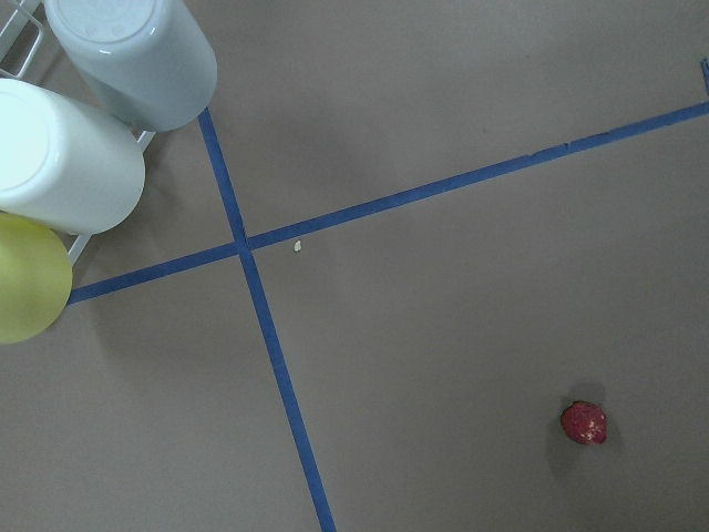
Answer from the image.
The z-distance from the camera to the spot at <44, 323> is 29 cm.
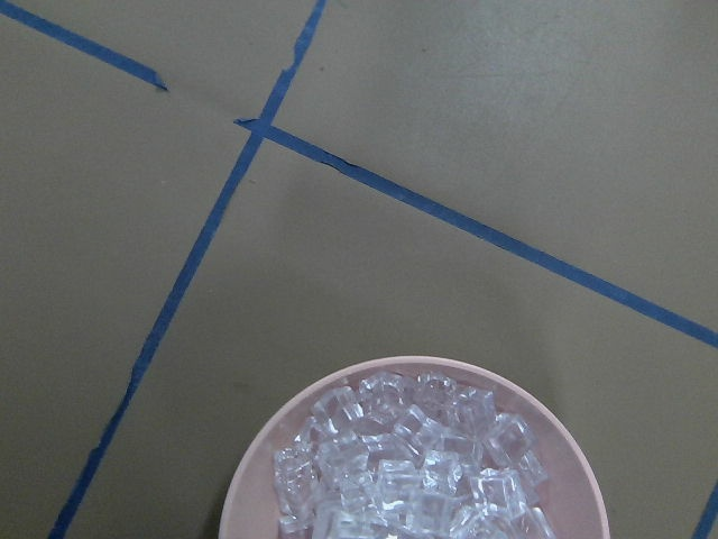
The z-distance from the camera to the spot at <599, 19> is 38 cm.
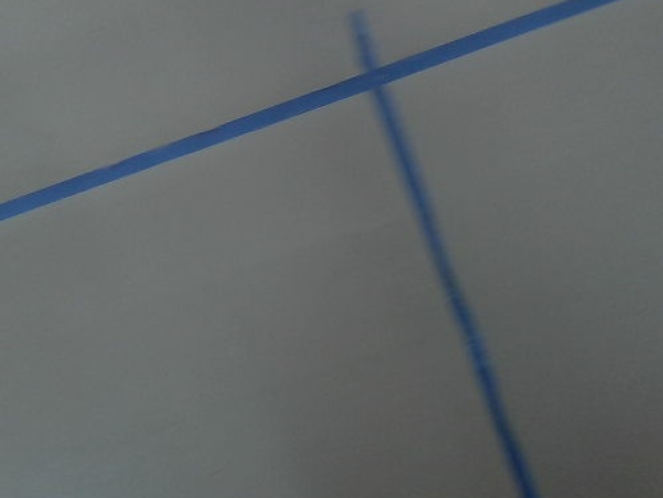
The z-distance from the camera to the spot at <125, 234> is 37 cm.
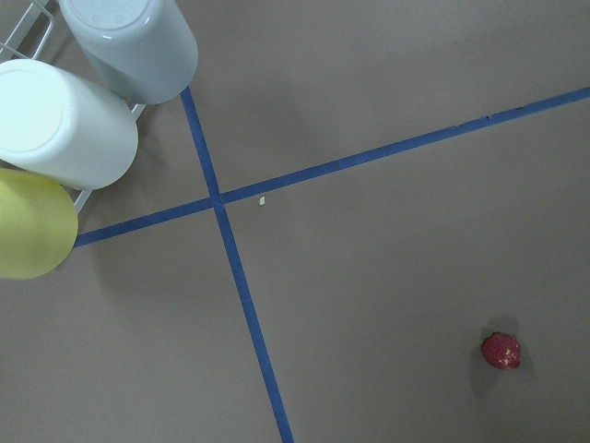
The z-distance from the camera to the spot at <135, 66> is 27 cm.
